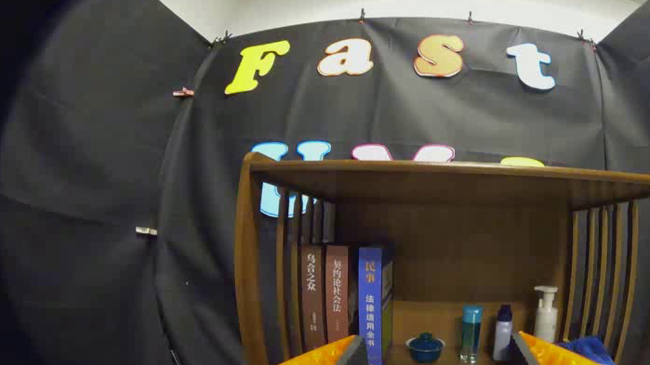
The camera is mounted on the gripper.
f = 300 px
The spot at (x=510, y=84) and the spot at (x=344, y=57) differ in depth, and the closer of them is the spot at (x=510, y=84).
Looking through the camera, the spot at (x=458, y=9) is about 50 inches away.
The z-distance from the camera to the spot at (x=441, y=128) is 43 inches.
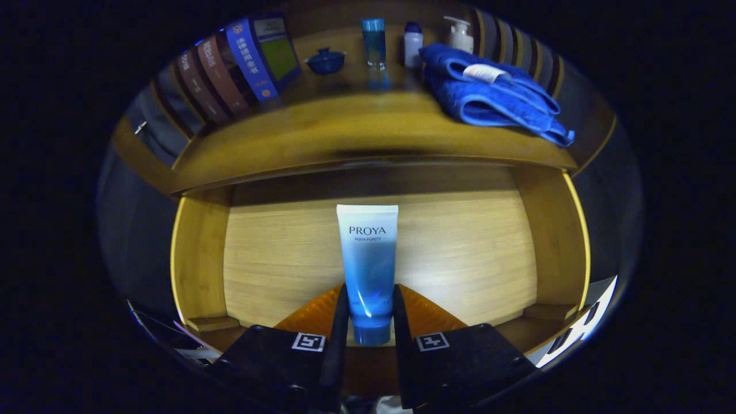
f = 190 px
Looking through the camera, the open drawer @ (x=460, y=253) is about 7 inches away.
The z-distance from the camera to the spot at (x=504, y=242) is 7 inches.
